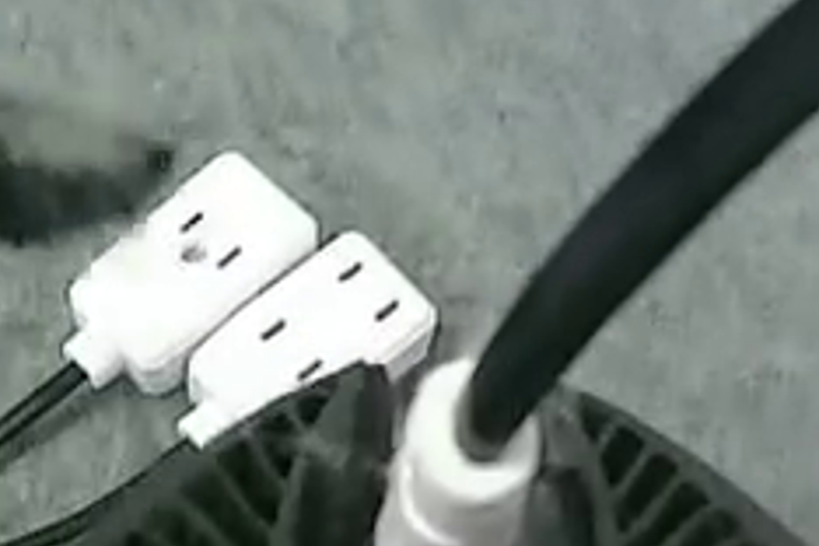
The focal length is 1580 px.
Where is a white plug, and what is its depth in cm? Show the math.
Pixel: (232, 232)
Edges: (85, 371), (276, 185)
Size in pixels = √((276 − 85)² + (371 − 185)²) = 267 px
Actual size ≈ 5.5 cm
Distance from the camera = focal length × actual size / size in pixels = 1580 × 5.5 / 267 = 32.5 cm
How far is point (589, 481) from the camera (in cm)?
11.4
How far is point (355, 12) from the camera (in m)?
0.40
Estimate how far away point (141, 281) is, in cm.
32.9
